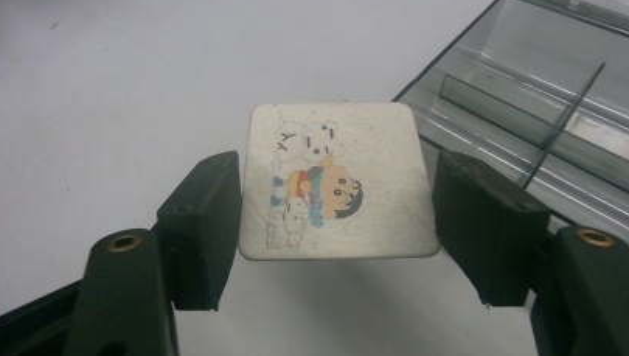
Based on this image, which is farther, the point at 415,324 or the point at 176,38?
the point at 176,38

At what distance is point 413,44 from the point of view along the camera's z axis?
228mm

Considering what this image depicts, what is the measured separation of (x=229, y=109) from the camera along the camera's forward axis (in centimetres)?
20.3

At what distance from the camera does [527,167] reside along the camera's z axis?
0.167m

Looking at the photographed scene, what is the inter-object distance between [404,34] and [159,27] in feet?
0.592

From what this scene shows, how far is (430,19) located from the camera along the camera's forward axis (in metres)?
0.242

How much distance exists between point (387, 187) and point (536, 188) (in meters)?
0.113

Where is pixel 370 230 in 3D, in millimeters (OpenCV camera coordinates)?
(14, 14, 87)

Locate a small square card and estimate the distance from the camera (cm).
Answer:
[337,181], 9.3 cm

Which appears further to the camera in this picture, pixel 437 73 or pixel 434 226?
pixel 437 73

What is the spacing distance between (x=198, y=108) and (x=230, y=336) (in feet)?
0.433

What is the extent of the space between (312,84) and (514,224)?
0.542 feet

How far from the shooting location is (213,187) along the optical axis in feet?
0.247

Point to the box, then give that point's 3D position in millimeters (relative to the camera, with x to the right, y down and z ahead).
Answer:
(544, 109), at (131, -39, 191)

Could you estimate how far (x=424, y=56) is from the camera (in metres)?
0.221

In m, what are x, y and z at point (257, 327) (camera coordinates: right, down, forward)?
(-0.024, 0.061, 0.138)

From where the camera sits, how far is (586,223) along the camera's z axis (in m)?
0.155

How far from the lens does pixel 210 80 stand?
0.714ft

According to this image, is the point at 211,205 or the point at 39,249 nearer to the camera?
the point at 211,205
